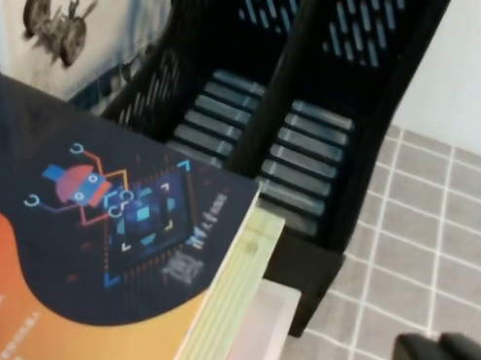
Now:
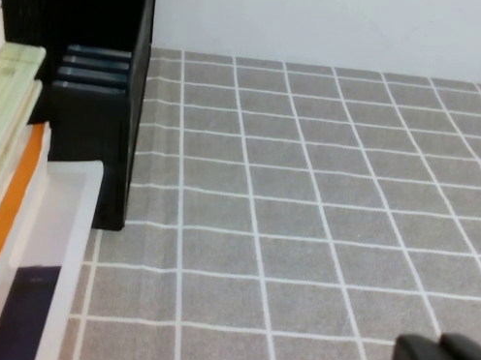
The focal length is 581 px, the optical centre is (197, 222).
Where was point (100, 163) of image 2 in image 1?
[299, 292]
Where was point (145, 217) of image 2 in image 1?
[323, 328]
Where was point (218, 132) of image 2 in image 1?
[414, 241]
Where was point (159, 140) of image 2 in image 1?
[354, 239]
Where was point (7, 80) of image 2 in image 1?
[250, 259]
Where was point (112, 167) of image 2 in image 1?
[308, 297]
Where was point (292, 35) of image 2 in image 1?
out of view
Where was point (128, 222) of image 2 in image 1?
[307, 330]
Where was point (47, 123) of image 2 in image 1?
hidden
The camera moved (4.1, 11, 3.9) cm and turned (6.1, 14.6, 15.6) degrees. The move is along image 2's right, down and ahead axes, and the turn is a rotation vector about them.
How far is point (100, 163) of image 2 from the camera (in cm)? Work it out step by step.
Match in image 1: (299, 292)
Lens distortion: small
Without the rotation = (299, 292) rotated by (-6.1, -14.6, -15.6) degrees = (175, 344)
Parallax in y = 344 - 163 = 181 px
Pixels from centre = 344 - 222 = 122 px
Depth = (focal length * move down - pixels from centre * move ahead) / parallax = (581 * 11 - 122 * 3.9) / 181 = (6391 - 475.8) / 181 = 5915.2 / 181 = 32.7 cm
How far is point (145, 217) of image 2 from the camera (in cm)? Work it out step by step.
Match in image 1: (323, 328)
Lens distortion: small
Without the rotation = (323, 328) rotated by (-6.1, -14.6, -15.6) degrees = (208, 371)
Parallax in y = 371 - 217 = 154 px
Pixels from centre = 371 - 222 = 149 px
Depth = (focal length * move down - pixels from centre * move ahead) / parallax = (581 * 11 - 149 * 3.9) / 154 = (6391 - 581.1) / 154 = 5809.9 / 154 = 37.7 cm
